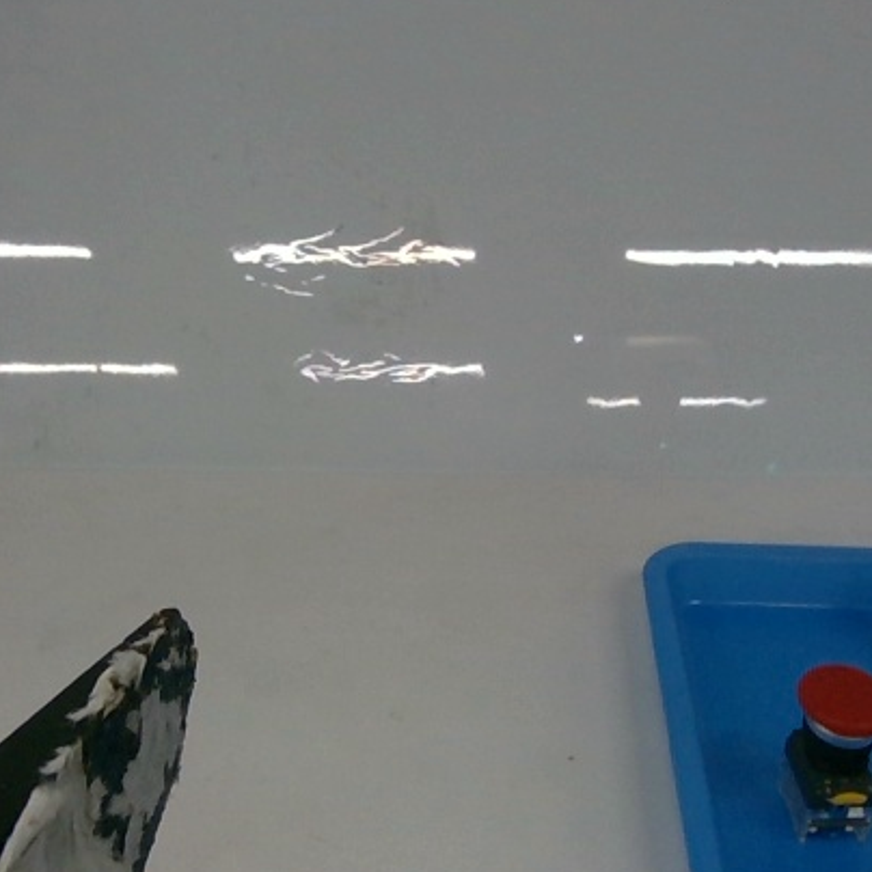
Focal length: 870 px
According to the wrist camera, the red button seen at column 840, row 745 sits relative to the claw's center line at 22.0 cm down.
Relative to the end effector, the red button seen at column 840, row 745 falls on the right.
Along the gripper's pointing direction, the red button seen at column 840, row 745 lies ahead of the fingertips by 16.0 cm.
